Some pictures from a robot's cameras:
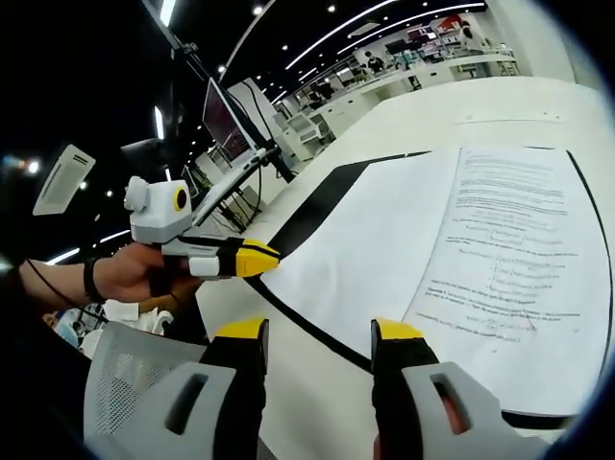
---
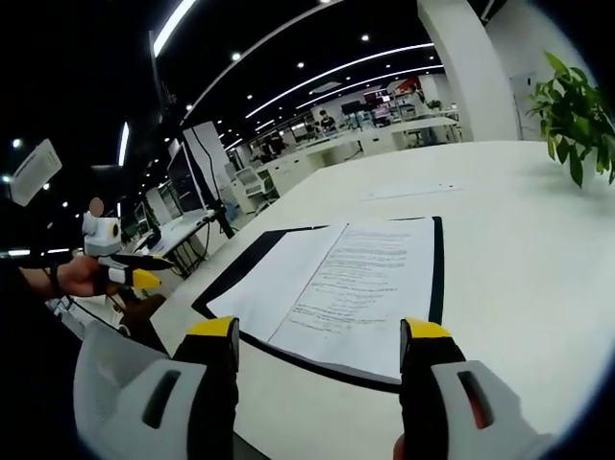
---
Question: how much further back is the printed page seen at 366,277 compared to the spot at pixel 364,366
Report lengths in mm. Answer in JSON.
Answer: {"estimate_mm": 123}

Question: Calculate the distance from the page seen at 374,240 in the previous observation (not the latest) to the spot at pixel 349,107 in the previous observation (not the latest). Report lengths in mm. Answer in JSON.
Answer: {"estimate_mm": 2583}

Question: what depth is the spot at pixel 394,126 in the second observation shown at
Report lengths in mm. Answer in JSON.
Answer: {"estimate_mm": 2493}

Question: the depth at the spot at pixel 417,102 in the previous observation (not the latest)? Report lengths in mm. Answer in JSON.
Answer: {"estimate_mm": 540}

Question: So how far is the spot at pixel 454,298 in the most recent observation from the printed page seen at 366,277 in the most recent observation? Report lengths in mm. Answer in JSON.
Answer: {"estimate_mm": 129}

